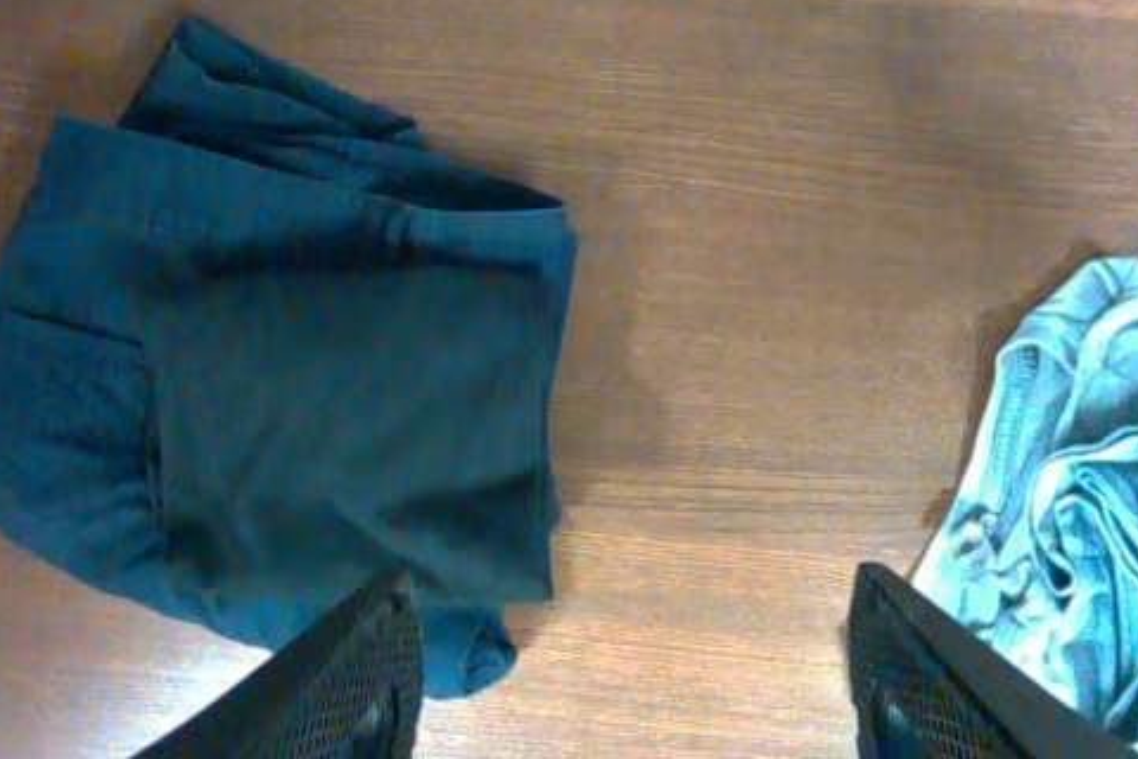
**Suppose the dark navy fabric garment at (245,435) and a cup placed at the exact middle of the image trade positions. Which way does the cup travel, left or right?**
Left

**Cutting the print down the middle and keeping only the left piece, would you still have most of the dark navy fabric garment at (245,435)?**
Yes

